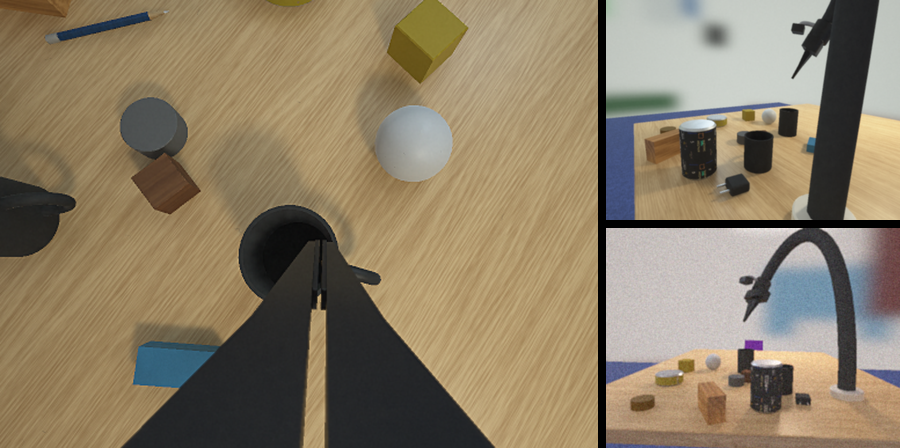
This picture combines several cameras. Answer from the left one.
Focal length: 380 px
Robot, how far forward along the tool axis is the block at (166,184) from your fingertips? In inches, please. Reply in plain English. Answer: Counting only the direction the gripper points, the block at (166,184) is ahead of the jaw tips by 6.9 in.
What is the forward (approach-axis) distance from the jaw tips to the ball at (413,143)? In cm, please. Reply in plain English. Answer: The remaining forward travel before the fingers are even with the ball at (413,143) is 16.5 cm.
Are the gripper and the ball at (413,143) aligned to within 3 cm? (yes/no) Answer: No
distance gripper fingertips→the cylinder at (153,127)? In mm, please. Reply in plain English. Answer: The cylinder at (153,127) is located 257 mm from the end effector's fingertips.
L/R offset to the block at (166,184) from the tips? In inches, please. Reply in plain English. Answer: Measured left/right from the fingertips, the block at (166,184) sits 5.3 in left.
